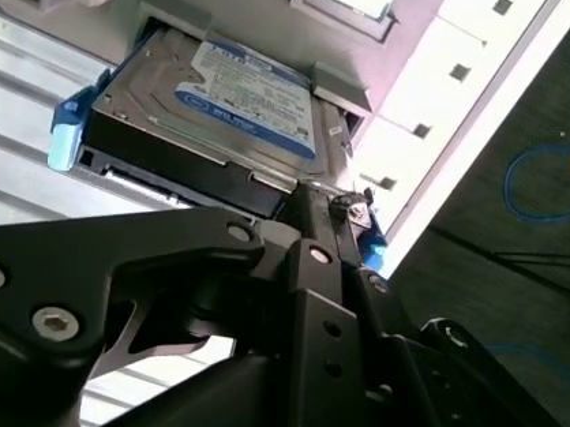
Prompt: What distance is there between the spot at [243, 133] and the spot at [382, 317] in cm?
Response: approximately 11.0 cm

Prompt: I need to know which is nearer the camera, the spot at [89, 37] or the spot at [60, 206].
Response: the spot at [89, 37]

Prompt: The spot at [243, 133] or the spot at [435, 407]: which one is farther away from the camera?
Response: the spot at [243, 133]

